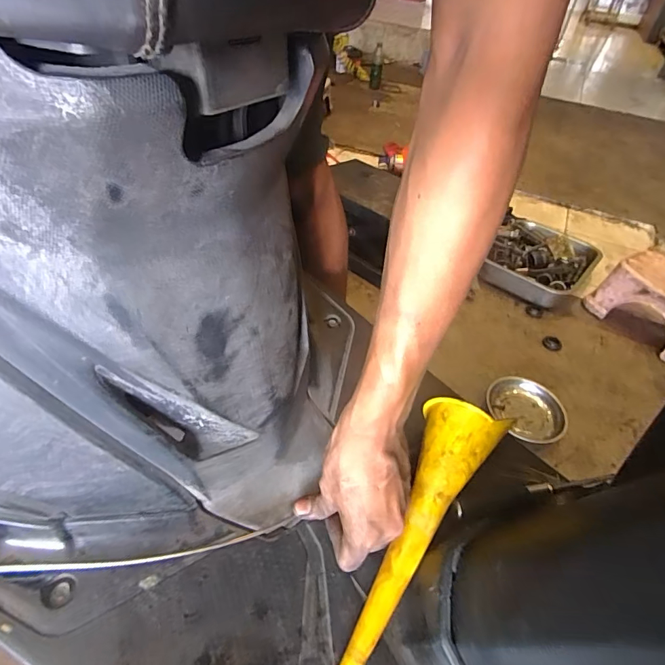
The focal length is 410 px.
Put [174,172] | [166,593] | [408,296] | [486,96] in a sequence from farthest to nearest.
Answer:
[166,593] → [408,296] → [486,96] → [174,172]

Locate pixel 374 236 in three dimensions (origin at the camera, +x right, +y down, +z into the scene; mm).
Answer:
(106, -245, 1057)

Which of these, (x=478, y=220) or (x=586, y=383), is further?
(x=586, y=383)

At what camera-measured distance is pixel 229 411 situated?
0.287m

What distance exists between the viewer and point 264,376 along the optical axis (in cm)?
29.9

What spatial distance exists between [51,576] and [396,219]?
33.9 centimetres

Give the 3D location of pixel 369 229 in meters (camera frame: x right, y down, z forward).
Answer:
(0.095, -0.265, 1.061)

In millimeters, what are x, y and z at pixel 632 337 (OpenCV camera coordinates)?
(729, 12, 1008)

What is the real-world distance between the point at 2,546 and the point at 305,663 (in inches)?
9.09

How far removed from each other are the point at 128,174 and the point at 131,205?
0.70 inches

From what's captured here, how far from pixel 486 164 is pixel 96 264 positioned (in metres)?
0.192

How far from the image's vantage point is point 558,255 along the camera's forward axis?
1187 mm

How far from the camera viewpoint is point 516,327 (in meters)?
0.995

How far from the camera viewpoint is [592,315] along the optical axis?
40.19 inches

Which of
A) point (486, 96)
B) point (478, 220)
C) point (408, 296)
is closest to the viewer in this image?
point (486, 96)

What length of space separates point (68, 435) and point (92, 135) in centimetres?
18.6

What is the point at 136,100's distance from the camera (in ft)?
0.443

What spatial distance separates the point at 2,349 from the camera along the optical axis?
20.9 cm

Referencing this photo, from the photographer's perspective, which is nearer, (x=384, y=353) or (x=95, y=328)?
(x=95, y=328)

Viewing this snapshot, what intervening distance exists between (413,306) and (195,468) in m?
0.191

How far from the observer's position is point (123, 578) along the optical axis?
30.2cm

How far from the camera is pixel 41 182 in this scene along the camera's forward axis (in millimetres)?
149

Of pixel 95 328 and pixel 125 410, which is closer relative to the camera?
pixel 95 328
